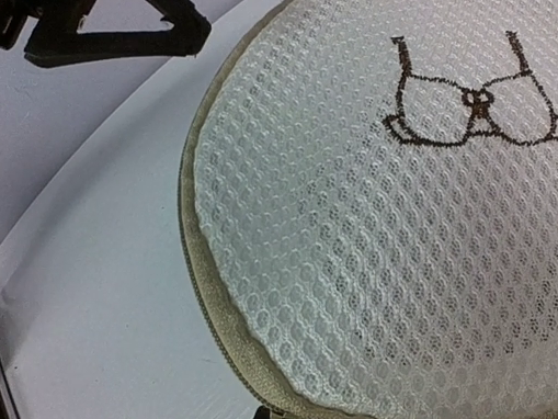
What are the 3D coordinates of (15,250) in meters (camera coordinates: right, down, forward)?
(-0.343, 0.048, 0.407)

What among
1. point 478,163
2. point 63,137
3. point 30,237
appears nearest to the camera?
point 478,163

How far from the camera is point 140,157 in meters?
0.392

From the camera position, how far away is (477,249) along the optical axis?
3.04 inches

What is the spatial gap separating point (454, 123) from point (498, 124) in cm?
1.3

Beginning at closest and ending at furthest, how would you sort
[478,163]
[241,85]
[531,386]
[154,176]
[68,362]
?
1. [531,386]
2. [478,163]
3. [241,85]
4. [68,362]
5. [154,176]

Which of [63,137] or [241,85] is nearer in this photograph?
[241,85]

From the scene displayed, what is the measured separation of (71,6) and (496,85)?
6.34 inches

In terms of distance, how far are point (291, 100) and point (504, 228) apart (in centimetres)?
6.7

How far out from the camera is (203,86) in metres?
0.415

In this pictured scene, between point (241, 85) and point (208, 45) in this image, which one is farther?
point (208, 45)

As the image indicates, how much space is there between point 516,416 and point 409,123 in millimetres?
76

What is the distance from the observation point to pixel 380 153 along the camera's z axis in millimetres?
92

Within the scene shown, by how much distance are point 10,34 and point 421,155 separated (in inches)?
6.68

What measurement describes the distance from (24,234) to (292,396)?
1.570 ft

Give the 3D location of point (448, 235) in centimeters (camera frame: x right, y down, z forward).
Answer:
(3.9, 0.6, 8.0)

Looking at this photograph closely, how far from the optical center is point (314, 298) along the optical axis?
82 mm

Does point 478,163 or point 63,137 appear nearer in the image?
point 478,163

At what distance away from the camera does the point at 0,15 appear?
9.8cm

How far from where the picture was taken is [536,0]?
0.094m

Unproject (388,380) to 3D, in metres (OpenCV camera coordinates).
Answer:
(0.023, 0.036, 0.071)

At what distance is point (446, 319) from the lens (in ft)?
0.242

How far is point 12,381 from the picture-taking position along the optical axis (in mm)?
305
